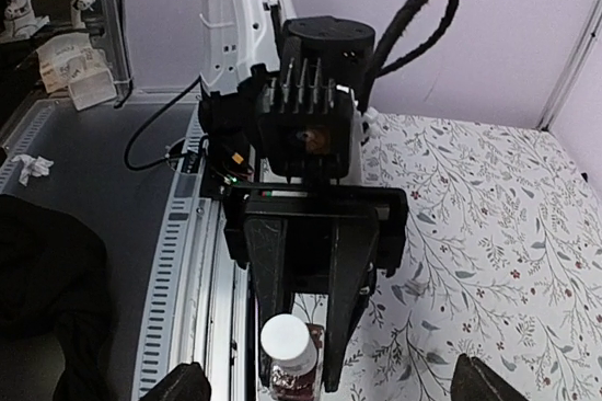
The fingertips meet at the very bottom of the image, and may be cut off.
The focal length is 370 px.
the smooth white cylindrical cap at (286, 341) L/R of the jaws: left
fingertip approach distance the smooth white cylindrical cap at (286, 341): 0.02 m
